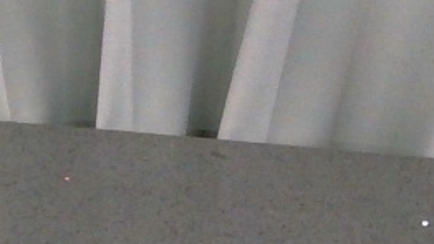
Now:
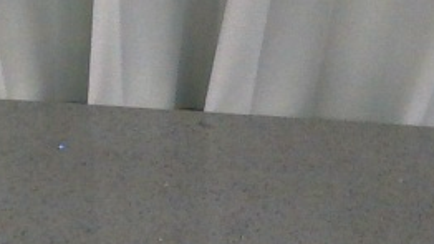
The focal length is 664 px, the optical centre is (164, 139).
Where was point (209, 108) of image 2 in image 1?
[223, 136]
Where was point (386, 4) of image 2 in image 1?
[415, 33]
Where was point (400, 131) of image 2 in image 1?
[423, 166]
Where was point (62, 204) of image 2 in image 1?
out of view
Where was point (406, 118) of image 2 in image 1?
[430, 151]
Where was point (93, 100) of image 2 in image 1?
[101, 124]
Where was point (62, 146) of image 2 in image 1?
[68, 177]
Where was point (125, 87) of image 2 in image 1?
[135, 111]
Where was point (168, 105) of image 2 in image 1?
[180, 131]
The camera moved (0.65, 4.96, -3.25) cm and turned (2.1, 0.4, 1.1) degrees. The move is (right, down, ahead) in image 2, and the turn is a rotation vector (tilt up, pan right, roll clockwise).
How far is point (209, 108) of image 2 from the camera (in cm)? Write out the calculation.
Match in image 1: (223, 136)
Lens distortion: small
With the camera's turn undone = (223, 136) rotated by (-2.1, -0.4, -1.1) degrees = (219, 159)
Shift in y = 159 - 108 = 51 px
Pixels from centre = 159 - 139 = 20 px
Depth = (focal length × move down - pixels from centre × move ahead) / shift = (664 × 4.96 - 20 × (-3.25)) / 51 = (3293.44 - (-65)) / 51 = 3358.44 / 51 = 65.9 cm
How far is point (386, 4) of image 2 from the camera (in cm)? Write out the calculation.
Match in image 1: (415, 33)
Lens distortion: small
With the camera's turn undone = (415, 33) rotated by (-2.1, -0.4, -1.1) degrees = (407, 53)
Shift in y = 53 - 4 = 49 px
Pixels from centre = 53 - 139 = -86 px
Depth = (focal length × move down - pixels from centre × move ahead) / shift = (664 × 4.96 - (-86) × (-3.25)) / 49 = (3293.44 - 279.5) / 49 = 3013.94 / 49 = 61.5 cm
